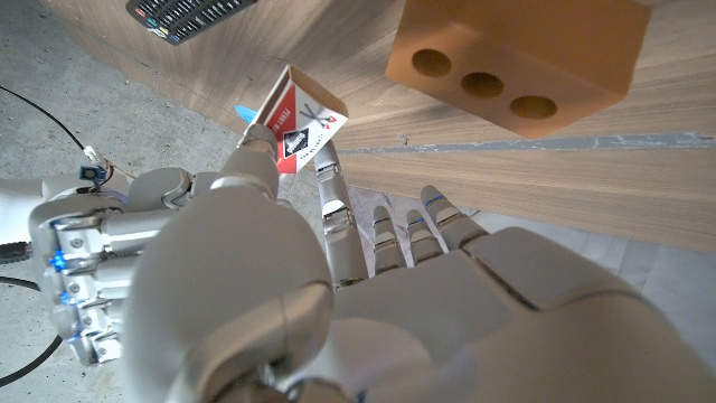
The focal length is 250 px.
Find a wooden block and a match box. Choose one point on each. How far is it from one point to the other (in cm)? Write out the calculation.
Wooden block: pixel (520, 56), depth: about 10.4 cm
Match box: pixel (298, 118), depth: about 12.1 cm
Difference in the image plane: about 9.8 cm
Depth difference = 12.1 - 10.4 = 1.7 cm
Straight-line distance = sqrt(difference in the image plane^2 + depth difference^2) = sqrt(9.8^2 + 1.7^2) = 9.9 cm
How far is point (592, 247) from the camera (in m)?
0.371
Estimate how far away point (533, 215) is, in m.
0.410
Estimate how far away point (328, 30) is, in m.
0.192
